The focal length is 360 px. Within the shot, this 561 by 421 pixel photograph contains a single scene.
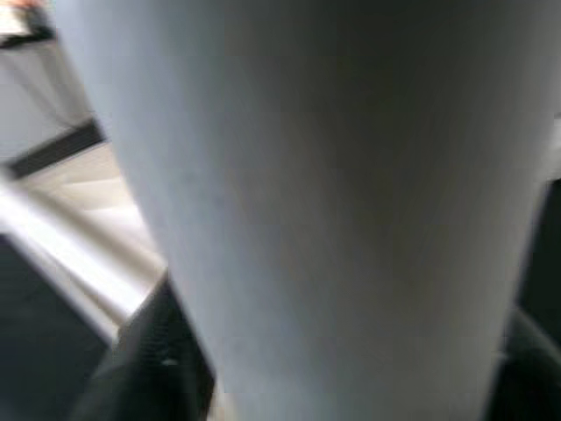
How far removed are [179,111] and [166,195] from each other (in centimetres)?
1.5

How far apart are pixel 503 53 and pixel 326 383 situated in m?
0.06

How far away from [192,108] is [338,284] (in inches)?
1.26

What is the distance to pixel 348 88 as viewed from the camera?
4.2 centimetres

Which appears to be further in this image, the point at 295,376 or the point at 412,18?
the point at 295,376

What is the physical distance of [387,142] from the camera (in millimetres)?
44

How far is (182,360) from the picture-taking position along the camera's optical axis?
6.4 cm

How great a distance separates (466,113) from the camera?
44 millimetres

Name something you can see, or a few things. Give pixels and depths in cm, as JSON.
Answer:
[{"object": "leg", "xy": [333, 203], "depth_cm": 4.7}]

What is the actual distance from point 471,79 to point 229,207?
35 millimetres

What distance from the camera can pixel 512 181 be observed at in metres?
0.05

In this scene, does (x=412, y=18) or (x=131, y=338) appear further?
(x=131, y=338)

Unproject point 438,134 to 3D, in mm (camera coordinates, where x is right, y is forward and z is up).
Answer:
(20, 45, 9)

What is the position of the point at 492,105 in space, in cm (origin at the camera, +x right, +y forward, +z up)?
(2.7, 4.5, 1.3)

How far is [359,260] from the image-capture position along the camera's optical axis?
51mm

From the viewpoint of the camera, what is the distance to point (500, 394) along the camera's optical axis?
0.07 metres

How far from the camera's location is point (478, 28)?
40 mm
